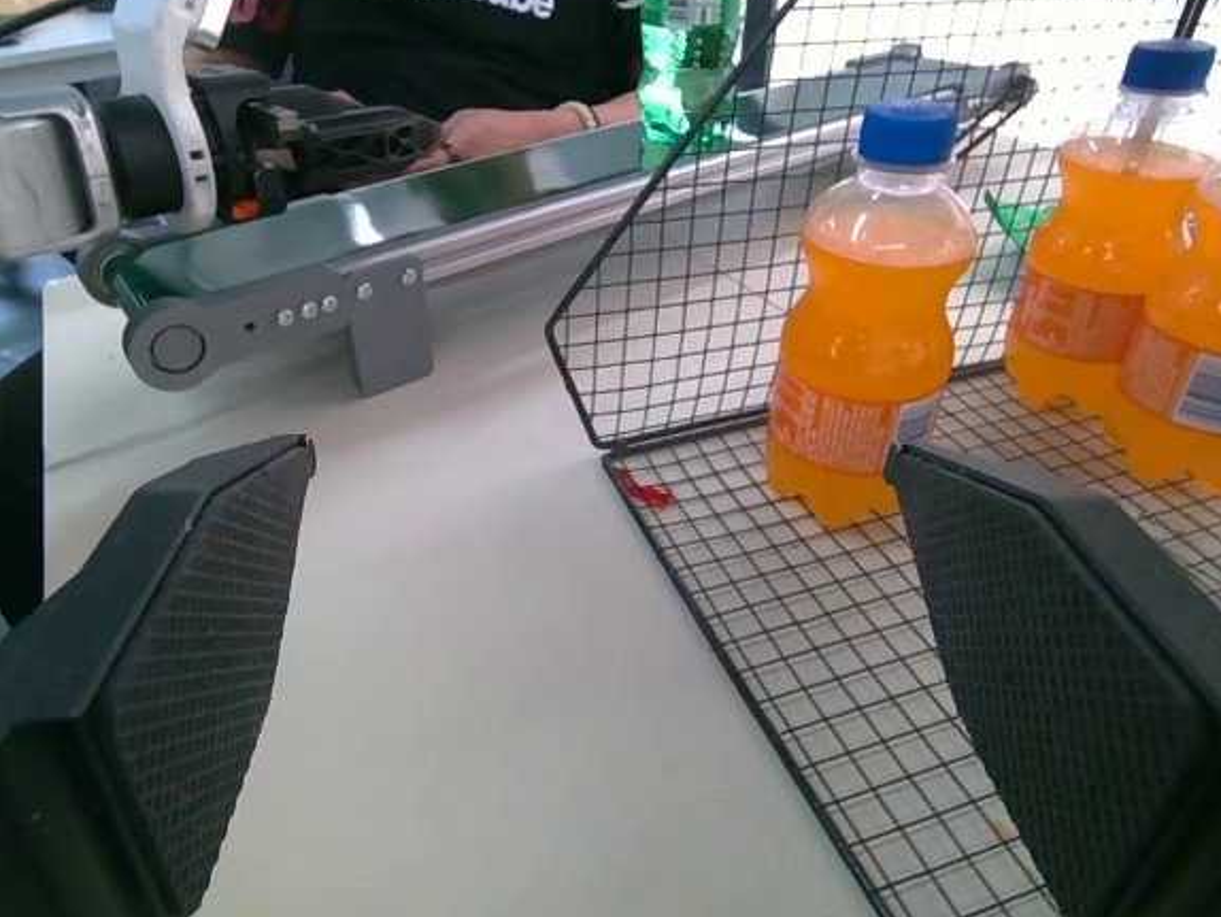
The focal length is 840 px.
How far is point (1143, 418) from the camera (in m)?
0.332
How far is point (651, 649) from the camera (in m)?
0.288
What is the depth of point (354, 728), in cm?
26.7
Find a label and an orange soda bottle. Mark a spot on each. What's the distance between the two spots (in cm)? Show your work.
Label: at (1064, 320), depth: about 36.0 cm
Orange soda bottle: at (1164, 415), depth: about 32.3 cm
Difference across the image: about 4.4 cm
Depth difference = 36.0 - 32.3 = 3.7 cm
Distance = sqrt(difference across the image^2 + depth difference^2) = sqrt(4.4^2 + 3.7^2) = 5.7 cm
